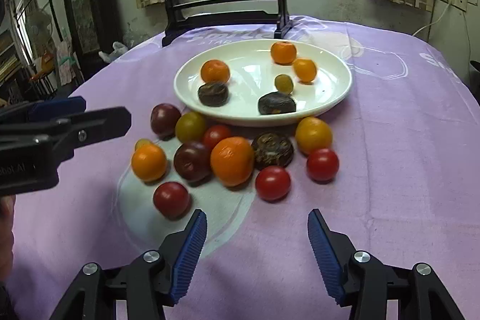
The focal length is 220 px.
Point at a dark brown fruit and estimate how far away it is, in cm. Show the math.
Position in the image: (273, 103)
Edges: (257, 104), (294, 101)
Apparent size = sqrt((294 - 257)^2 + (104 - 101)^2) = 37 px
Physical size: about 4.1 cm
Distance = focal length * physical size / apparent size = 220 * 4.1 / 37 = 24.4 cm
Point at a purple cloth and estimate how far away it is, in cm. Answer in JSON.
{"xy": [425, 186], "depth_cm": 17.5}
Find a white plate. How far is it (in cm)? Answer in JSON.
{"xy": [253, 69], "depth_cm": 35.4}
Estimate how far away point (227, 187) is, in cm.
20.3
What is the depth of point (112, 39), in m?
1.202
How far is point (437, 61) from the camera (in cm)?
36.6
